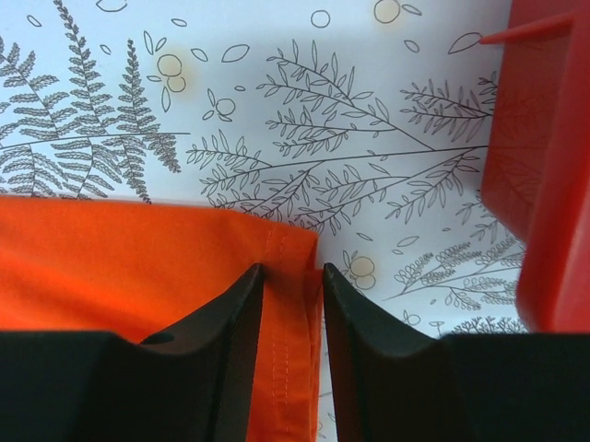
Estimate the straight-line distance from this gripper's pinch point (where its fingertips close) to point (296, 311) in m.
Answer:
0.022

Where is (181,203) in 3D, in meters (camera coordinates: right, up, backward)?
(-0.047, 0.009, -0.150)

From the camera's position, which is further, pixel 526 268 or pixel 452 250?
pixel 452 250

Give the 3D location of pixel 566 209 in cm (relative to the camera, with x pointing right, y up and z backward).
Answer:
(5.0, 0.3, -6.6)

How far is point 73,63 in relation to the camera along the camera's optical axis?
5.18 inches

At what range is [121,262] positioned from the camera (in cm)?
15.7

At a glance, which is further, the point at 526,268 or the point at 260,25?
the point at 260,25

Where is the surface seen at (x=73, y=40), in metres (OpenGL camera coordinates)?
(-0.080, 0.066, -0.129)

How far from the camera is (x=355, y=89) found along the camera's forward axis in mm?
131

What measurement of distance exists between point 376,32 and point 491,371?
0.122 meters

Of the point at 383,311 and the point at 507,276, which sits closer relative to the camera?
the point at 383,311

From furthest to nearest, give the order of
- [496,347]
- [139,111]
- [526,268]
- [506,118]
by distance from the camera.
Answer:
[139,111] > [506,118] > [526,268] > [496,347]

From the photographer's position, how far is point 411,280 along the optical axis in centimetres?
15.8

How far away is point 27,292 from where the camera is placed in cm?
16.4

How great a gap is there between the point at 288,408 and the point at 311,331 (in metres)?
0.047

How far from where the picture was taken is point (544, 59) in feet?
0.308

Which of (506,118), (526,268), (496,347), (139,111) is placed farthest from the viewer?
(139,111)

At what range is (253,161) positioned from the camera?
0.465 feet

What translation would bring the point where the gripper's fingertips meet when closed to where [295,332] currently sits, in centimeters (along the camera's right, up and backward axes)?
(0.1, -3.0, -1.5)

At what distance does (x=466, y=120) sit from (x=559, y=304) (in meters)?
0.083

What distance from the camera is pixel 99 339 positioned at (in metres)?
0.034

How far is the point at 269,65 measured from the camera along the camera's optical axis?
0.423 feet

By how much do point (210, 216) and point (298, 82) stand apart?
0.207 feet

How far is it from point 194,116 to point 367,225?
80mm

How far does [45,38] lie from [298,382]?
17.5cm

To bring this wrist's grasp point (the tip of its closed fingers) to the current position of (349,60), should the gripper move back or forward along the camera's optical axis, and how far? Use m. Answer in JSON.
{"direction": "back", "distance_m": 0.022}

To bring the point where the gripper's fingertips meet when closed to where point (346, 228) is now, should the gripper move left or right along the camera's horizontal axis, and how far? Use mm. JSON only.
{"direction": "right", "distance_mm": 22}
